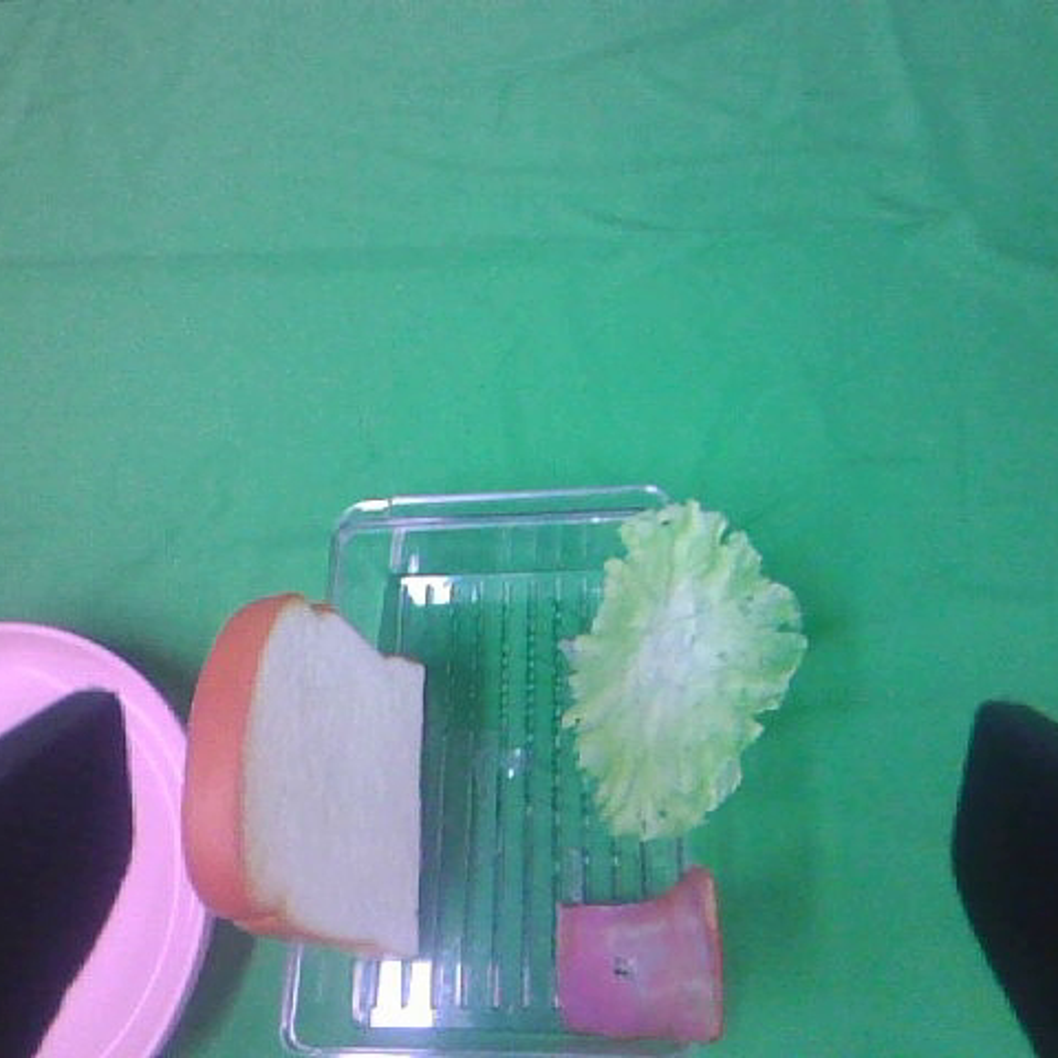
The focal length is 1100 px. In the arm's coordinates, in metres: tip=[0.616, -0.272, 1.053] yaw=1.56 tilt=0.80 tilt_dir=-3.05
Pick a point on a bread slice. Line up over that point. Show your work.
Bread slice: pixel (303, 717)
Spot straight below the gripper: (622, 930)
Error right in the picture ≈ -0.093 m
Error up in the picture ≈ 0.057 m
Picture right, in the arm's axes = (cos(yaw), sin(yaw)) = (cos(1.56), sin(1.56)) = (0.011, 1.000)
Picture up, in the arm's axes = (-sin(yaw), cos(yaw)) = (-1.000, 0.011)
Move = error right * picture right + error up * picture up = -0.093 * (0.011, 1.000) + 0.057 * (-1.000, 0.011) = (-0.058, -0.092) m
Target = tip + move = (0.616, -0.272) + (-0.058, -0.092) = (0.558, -0.364) m
Distance to move = sqrt((-0.058)^2 + (-0.092)^2) = 0.109 m
Lined up already (within 0.02 m)? 0.109 >= 0.02, so no
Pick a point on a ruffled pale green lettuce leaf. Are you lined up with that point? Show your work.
Ruffled pale green lettuce leaf: pixel (691, 649)
Spot straight below the gripper: (622, 930)
Error right in the picture ≈ 0.028 m
Error up in the picture ≈ 0.086 m
Picture right, in the arm's axes = (cos(yaw), sin(yaw)) = (cos(1.56), sin(1.56)) = (0.011, 1.000)
Picture up, in the arm's axes = (-sin(yaw), cos(yaw)) = (-1.000, 0.011)
Move = error right * picture right + error up * picture up = 0.028 * (0.011, 1.000) + 0.086 * (-1.000, 0.011) = (-0.086, 0.029) m
Target = tip + move = (0.616, -0.272) + (-0.086, 0.029) = (0.530, -0.243) m
Distance to move = sqrt((-0.086)^2 + 0.029^2) = 0.091 m
Lined up (within 0.02 m)? 0.091 >= 0.02, so no
